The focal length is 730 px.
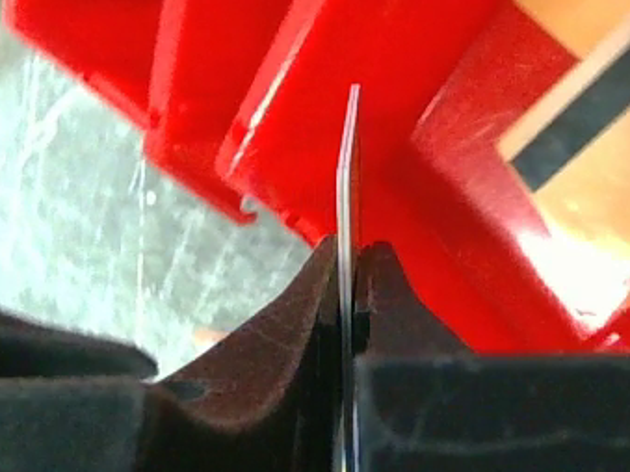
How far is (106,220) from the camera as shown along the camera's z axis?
463 millimetres

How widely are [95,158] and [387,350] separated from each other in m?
0.40

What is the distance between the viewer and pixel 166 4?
0.23 meters

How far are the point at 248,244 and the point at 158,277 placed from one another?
9.3 centimetres

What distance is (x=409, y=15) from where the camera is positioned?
0.20 metres

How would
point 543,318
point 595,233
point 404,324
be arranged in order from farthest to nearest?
point 543,318 → point 595,233 → point 404,324

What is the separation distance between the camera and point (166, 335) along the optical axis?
43.8 cm

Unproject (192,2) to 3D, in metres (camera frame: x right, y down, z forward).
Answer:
(-0.038, -0.072, 0.223)

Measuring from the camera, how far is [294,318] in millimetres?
101

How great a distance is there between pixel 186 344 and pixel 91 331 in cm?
12.0

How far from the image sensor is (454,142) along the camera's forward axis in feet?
0.82

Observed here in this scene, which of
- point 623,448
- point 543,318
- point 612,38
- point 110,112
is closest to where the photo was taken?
point 623,448

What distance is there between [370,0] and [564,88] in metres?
0.06

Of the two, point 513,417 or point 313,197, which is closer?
point 513,417

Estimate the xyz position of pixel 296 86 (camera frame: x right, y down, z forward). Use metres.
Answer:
(-0.005, -0.041, 0.199)

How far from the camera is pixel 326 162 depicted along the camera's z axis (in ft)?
0.79

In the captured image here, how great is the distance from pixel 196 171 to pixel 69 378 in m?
0.08

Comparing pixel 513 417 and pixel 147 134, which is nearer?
pixel 513 417

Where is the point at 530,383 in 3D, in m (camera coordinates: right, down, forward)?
(0.010, 0.007, 0.034)

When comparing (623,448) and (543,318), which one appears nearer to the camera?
(623,448)

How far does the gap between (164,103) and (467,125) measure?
0.10 m

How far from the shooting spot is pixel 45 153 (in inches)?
19.99

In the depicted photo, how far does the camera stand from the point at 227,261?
0.38 meters
